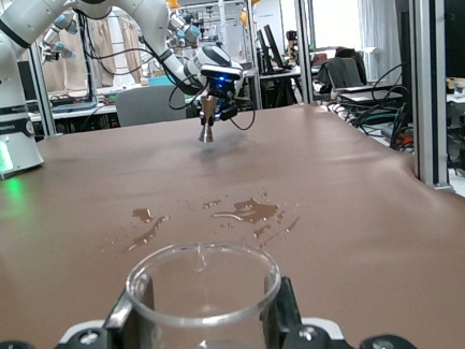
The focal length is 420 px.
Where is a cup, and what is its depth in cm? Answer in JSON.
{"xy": [203, 297], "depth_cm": 15.9}
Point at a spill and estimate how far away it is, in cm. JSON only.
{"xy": [250, 212], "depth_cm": 69.0}
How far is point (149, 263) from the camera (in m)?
0.151
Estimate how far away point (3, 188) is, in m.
1.044
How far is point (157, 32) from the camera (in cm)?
124.2
